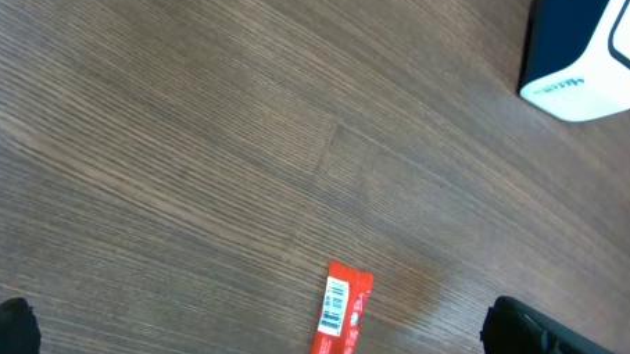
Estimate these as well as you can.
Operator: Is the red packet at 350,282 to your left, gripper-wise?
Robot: no
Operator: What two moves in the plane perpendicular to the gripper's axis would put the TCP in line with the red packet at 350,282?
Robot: 5.5cm right, then 12.0cm down
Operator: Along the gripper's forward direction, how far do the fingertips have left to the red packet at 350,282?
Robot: 15.1cm
